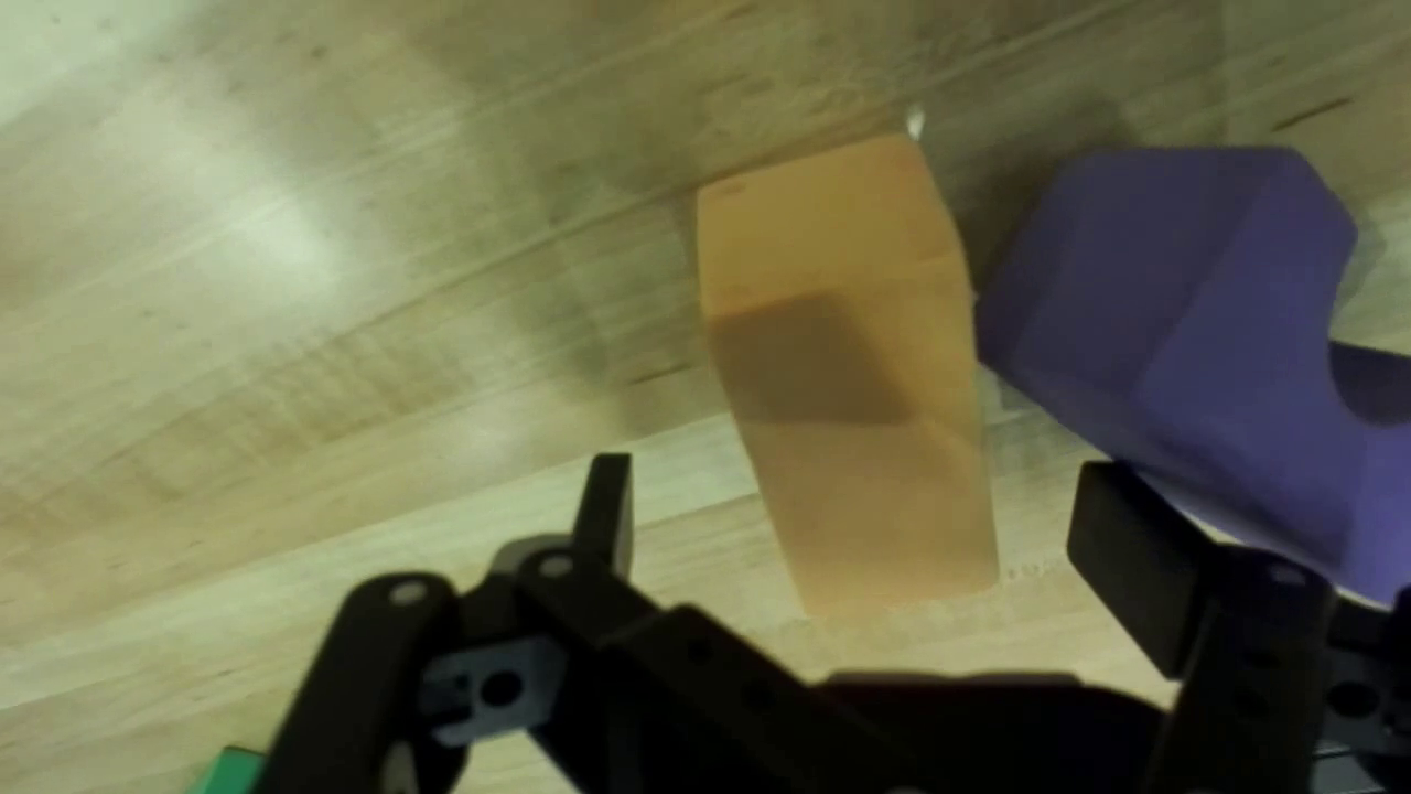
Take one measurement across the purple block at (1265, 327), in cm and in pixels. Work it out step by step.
Actual size ≈ 4.6 cm
Opposite edges: (1167, 480), (1344, 207)
Size in pixels = √((1344 - 1167)² + (480 - 207)²) = 325 px
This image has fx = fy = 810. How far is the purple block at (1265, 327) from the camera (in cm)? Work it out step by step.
Depth = focal length × actual size / size in pixels = 810 × 4.6 / 325 = 11.5 cm
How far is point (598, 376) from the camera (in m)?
0.168
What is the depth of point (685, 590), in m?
0.210
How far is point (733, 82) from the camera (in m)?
0.134
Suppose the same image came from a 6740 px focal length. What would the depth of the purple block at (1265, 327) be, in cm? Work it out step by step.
Depth = focal length × actual size / size in pixels = 6740 × 4.6 / 325 = 95.4 cm
